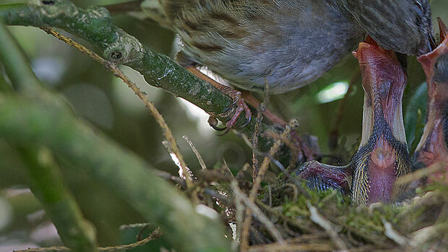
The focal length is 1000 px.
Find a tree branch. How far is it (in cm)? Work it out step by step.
Position in the image: (119, 50)
Endpoints: (0, 8), (252, 124)
Size in the image = sqrt((252 - 0)^2 + (124 - 8)^2) = 277 px
Real size: about 9.0 cm
Distance = focal length * real size / size in the image = 1000 * 9.0 / 277 = 32.5 cm
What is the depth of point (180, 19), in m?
0.46
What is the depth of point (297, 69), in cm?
43.6
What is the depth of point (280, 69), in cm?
43.5
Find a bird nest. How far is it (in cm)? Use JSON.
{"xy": [391, 234], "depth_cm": 28.4}
